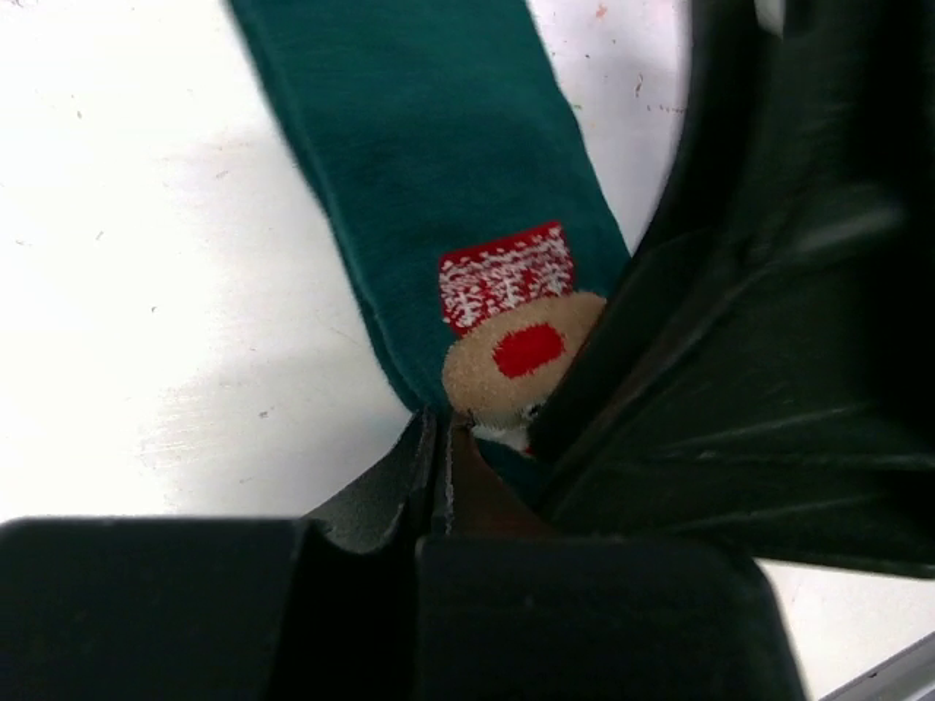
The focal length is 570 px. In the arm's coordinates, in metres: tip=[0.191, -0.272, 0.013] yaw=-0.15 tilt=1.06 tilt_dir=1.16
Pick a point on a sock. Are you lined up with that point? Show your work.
Sock: pixel (424, 113)
Going straight down, the gripper lands at: (434, 422)
Gap right in the picture ≈ -0.009 m
Gap up in the picture ≈ 0.081 m
Picture right, in the arm's axes = (cos(yaw), sin(yaw)) = (cos(-0.15), sin(-0.15)) = (0.989, -0.149)
Picture up, in the arm's axes = (-sin(yaw), cos(yaw)) = (0.149, 0.989)
Move = gap right × picture right + gap up × picture up = -0.009 × (0.989, -0.149) + 0.081 × (0.149, 0.989) = (0.003, 0.081) m
Target = tip + move = (0.191, -0.272) + (0.003, 0.081) = (0.194, -0.191) m
Distance to move = √(0.003² + 0.081²) = 0.081 m
Lined up (within 0.02 m)? 0.081 ≥ 0.02, so no
